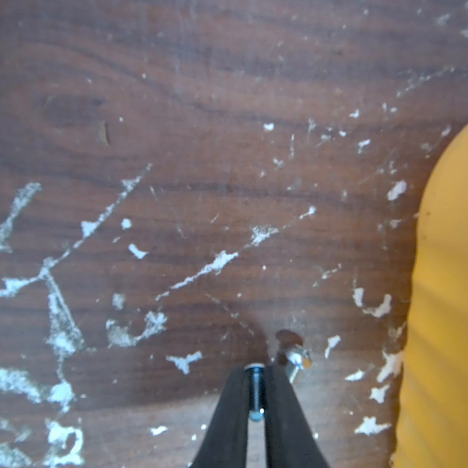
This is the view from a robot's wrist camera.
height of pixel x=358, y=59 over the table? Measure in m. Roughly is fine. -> 0.00
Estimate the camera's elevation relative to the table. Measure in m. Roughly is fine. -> 0.09
